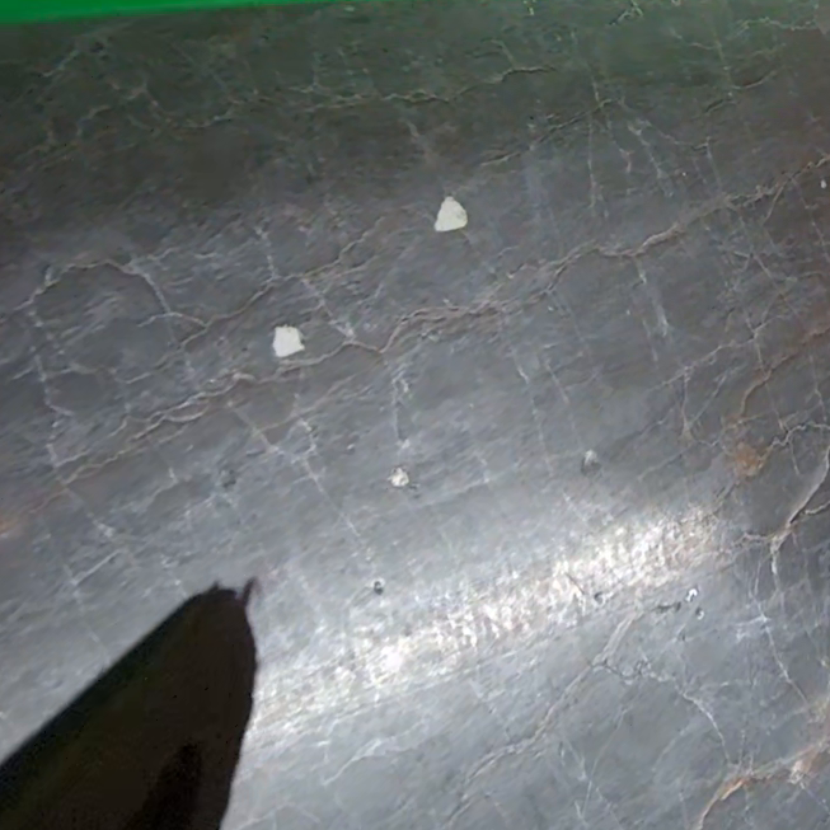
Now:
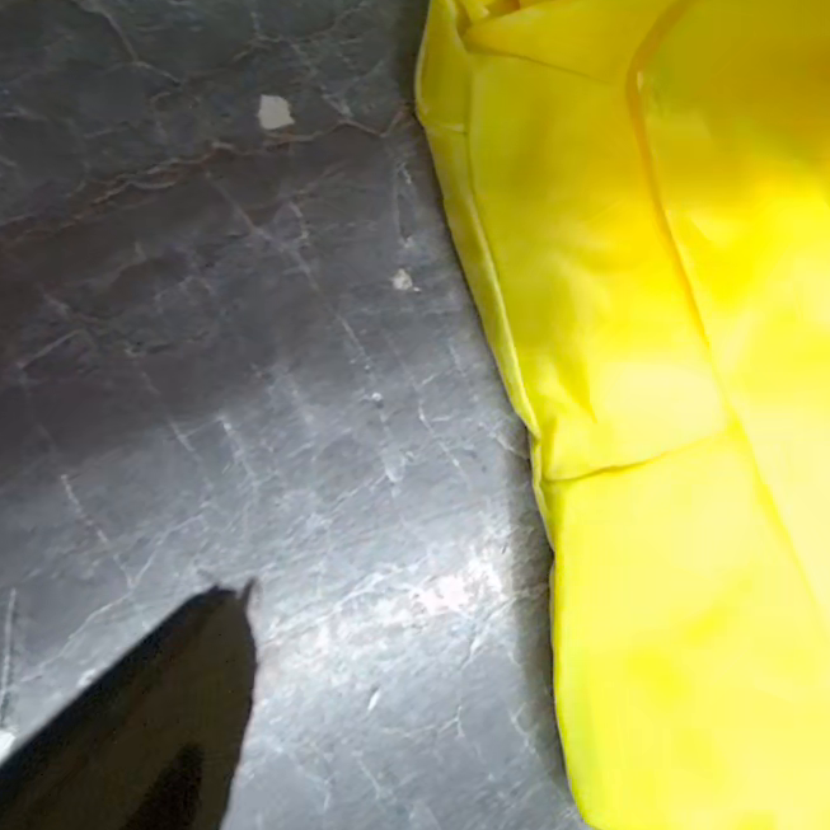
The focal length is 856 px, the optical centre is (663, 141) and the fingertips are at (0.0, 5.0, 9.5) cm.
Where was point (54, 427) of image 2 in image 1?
[102, 633]
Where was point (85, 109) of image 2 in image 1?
[127, 359]
